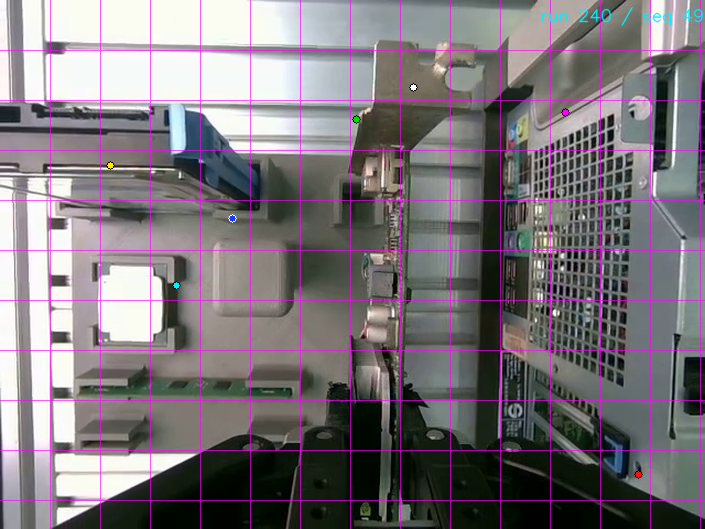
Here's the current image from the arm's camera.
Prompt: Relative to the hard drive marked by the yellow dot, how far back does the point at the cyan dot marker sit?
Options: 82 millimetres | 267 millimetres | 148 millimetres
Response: 148 millimetres

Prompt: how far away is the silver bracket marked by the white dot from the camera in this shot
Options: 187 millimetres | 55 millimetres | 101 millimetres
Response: 101 millimetres

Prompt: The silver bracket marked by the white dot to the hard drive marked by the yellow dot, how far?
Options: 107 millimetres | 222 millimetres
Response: 107 millimetres

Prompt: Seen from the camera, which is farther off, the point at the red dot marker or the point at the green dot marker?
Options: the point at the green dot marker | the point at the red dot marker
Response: the point at the green dot marker

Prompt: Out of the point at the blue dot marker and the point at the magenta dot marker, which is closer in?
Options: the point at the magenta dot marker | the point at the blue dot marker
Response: the point at the magenta dot marker

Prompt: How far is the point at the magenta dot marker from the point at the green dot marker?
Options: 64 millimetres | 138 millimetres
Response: 138 millimetres

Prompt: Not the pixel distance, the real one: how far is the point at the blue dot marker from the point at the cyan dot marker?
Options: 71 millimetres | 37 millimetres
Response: 71 millimetres

